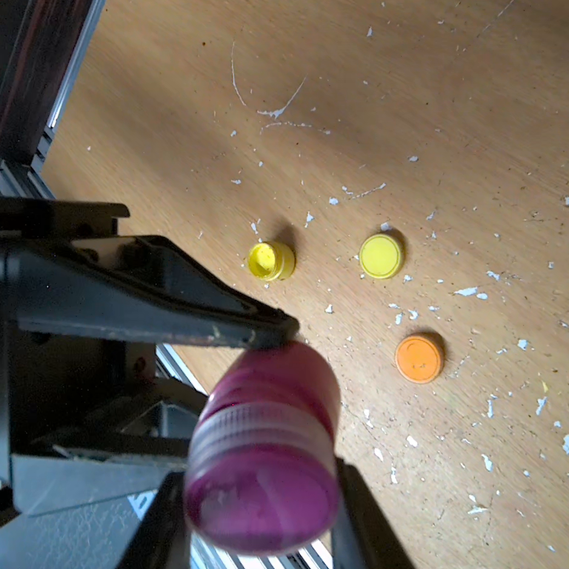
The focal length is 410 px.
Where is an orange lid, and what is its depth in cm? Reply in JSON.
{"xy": [420, 354], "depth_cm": 29.9}
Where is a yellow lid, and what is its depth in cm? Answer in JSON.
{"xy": [380, 256], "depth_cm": 31.5}
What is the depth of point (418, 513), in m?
0.31
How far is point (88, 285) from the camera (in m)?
0.11
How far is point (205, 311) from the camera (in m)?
0.11
